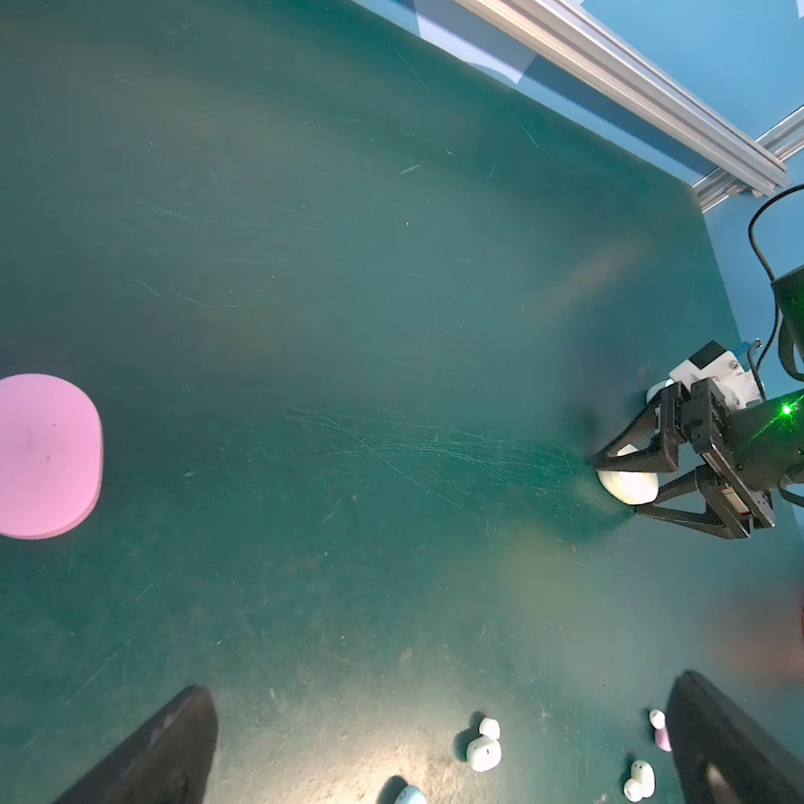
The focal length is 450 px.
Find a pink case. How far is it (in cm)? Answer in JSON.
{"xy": [31, 457], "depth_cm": 16.7}
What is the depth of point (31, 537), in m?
0.164
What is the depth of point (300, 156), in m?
0.294
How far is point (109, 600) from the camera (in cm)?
19.1
